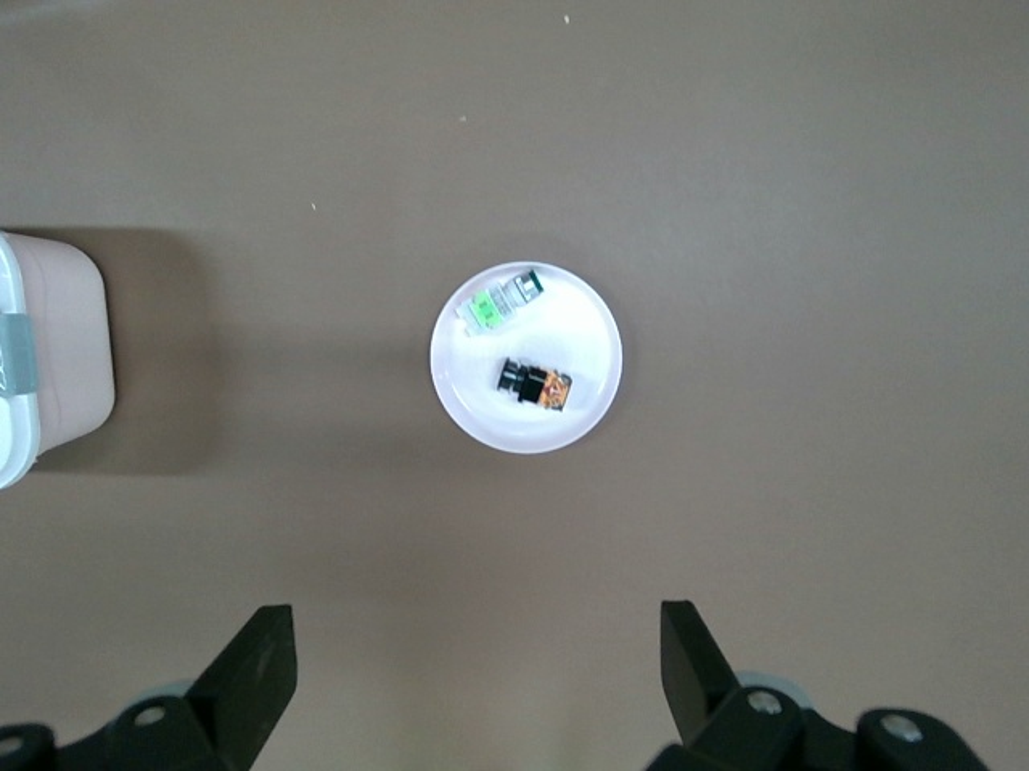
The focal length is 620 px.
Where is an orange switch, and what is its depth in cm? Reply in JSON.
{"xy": [534, 386], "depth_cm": 59.3}
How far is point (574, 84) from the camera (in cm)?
57.3
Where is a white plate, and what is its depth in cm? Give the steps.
Position in the image: (589, 423)
Edge pixels: (430, 358), (623, 358)
Apparent span = 623 - 430 = 193 px
True span ≈ 18.7 cm
Depth = focal length × true span / apparent span = 620 × 18.7 / 193 = 60.1 cm
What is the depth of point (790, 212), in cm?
57.7
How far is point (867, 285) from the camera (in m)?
0.582
